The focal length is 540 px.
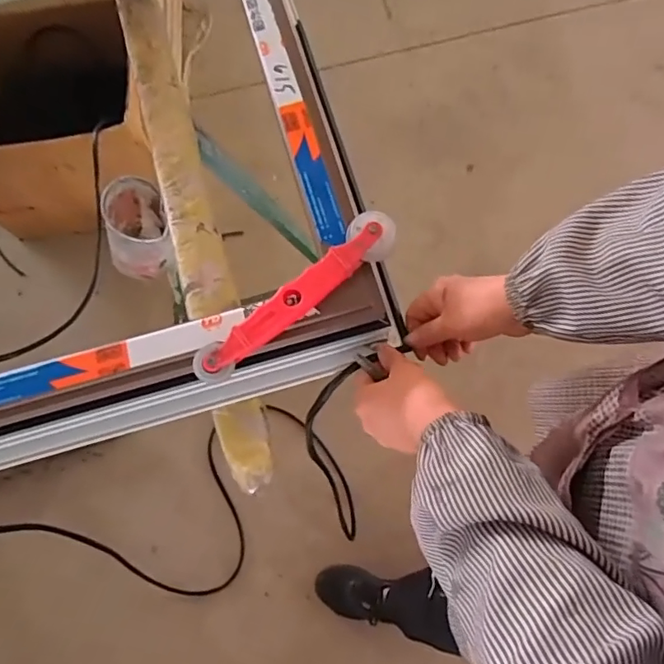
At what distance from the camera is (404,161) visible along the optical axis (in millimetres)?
1537

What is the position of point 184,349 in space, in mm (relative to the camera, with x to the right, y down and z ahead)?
(-122, 15, 444)

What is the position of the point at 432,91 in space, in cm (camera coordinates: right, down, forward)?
(29.9, -71.7, 160.9)

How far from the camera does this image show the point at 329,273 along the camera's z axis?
0.441 m

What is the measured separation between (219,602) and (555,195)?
4.519 ft

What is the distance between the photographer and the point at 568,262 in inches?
15.23

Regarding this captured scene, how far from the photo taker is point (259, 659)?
1.230 m

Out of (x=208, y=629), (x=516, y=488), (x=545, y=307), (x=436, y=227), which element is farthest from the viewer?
(x=436, y=227)

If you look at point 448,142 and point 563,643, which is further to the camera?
point 448,142

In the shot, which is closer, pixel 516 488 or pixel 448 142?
pixel 516 488

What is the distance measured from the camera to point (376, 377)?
0.475m

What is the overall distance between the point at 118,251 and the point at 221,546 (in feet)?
2.904

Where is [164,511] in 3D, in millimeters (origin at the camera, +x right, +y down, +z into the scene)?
(-424, 453, 1362)

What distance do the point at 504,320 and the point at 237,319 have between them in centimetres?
21.7

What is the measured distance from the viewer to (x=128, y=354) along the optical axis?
1.460 ft

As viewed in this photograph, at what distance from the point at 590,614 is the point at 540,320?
0.657 feet

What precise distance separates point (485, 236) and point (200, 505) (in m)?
1.078

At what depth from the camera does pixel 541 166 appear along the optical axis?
155.4cm

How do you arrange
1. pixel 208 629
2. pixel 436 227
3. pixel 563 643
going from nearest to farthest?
pixel 563 643 → pixel 208 629 → pixel 436 227

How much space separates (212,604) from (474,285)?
111.2cm

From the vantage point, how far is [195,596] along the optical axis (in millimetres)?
1255

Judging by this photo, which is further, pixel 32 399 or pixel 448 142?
pixel 448 142

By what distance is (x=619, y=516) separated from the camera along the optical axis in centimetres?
36.8
